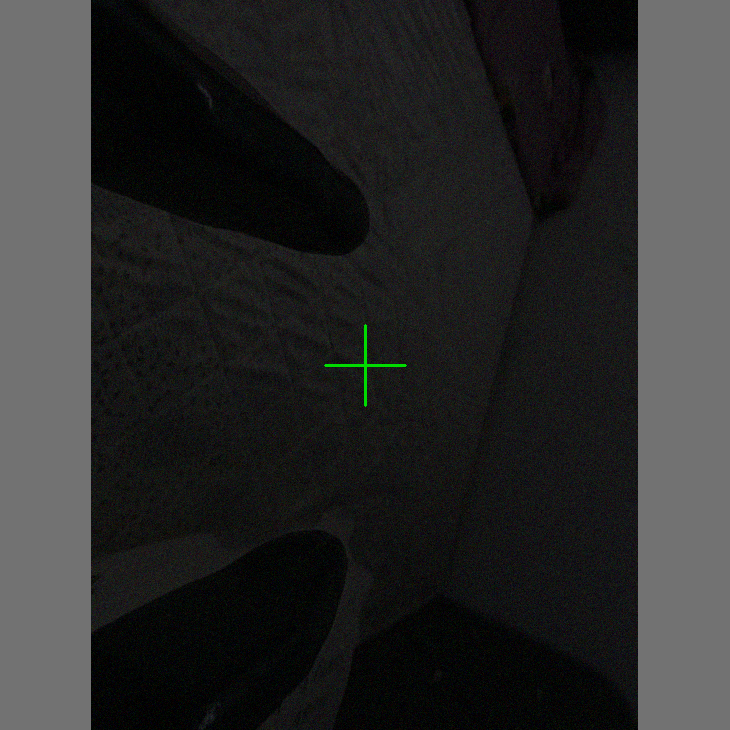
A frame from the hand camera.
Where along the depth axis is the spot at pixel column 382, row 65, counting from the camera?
28.2 inches
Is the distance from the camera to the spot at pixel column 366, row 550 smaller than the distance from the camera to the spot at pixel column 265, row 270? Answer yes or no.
no
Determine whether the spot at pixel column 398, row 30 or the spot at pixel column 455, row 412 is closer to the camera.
the spot at pixel column 398, row 30
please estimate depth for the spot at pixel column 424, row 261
37.0 inches
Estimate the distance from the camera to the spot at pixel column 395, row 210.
32.3 inches
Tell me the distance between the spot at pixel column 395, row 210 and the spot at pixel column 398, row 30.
10.7 inches
